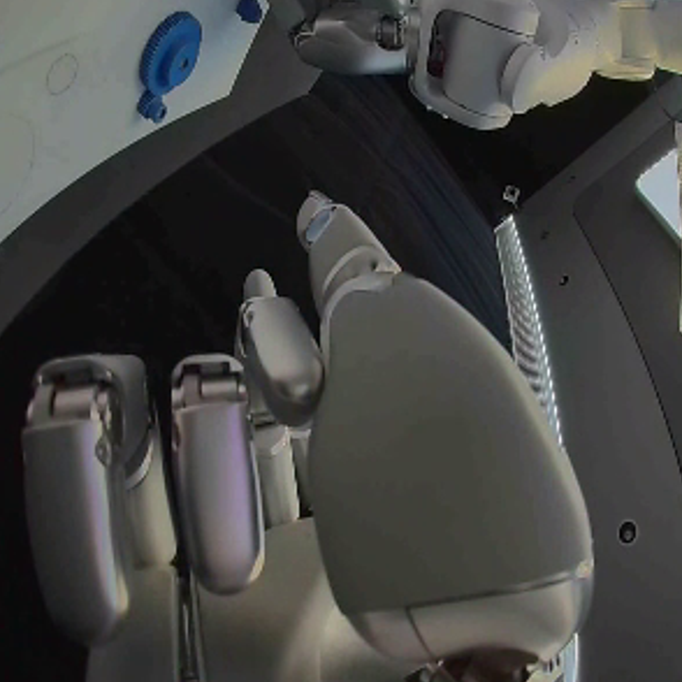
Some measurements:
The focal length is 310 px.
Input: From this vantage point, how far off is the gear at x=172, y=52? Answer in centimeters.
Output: 18.1 cm.
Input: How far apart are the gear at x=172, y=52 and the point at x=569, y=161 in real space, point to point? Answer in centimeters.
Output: 334.9 cm.
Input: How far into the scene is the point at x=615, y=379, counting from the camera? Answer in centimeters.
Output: 119.3 cm.
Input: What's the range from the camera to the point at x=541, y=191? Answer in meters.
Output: 2.510 m.
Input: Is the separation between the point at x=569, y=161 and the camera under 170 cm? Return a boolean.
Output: False
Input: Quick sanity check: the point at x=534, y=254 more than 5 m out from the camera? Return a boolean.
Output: False
